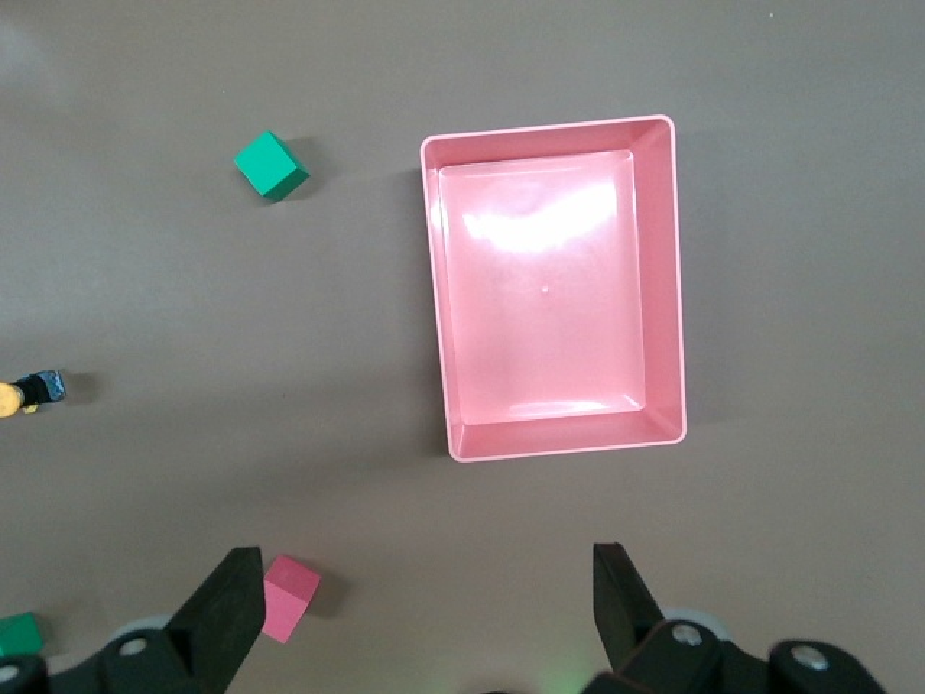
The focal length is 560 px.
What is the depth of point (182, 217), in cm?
63.5
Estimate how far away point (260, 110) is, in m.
0.616
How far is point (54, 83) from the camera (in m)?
0.615
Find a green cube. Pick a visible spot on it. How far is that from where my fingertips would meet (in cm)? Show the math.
Where the fingertips would meet: pixel (429, 553), depth ~ 16.4 cm
Green cube: pixel (268, 165), depth ~ 58.0 cm
Ahead = object depth - fingertip depth = 58.0 - 16.4 = 41.6 cm
Right of the fingertips ~ -19.5 cm
Down from the fingertips ~ -25.1 cm
Straight-line distance = sqrt(ahead**2 + right**2 + down**2) = sqrt(41.6**2 + (-19.5)**2 + (-25.1)**2) = 52.4 cm
